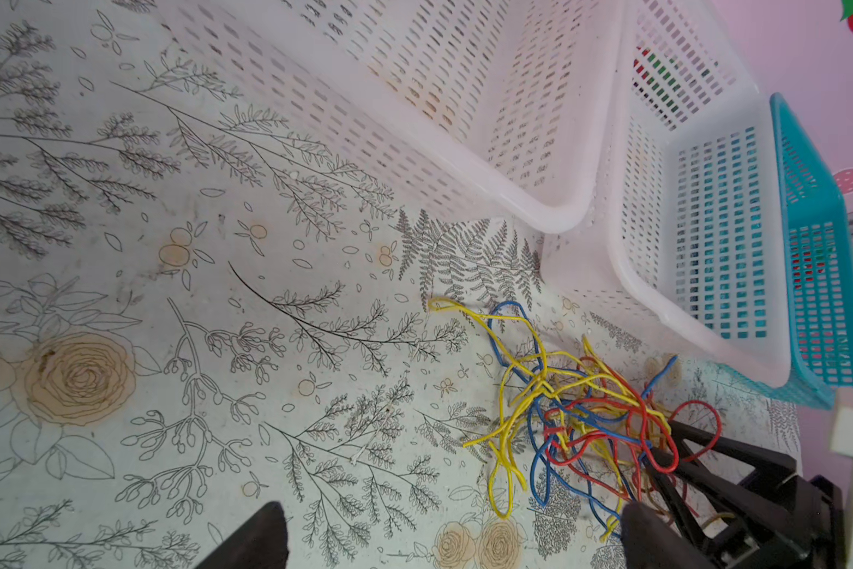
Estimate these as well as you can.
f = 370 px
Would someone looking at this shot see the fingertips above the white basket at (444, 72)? no
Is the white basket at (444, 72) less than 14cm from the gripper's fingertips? no
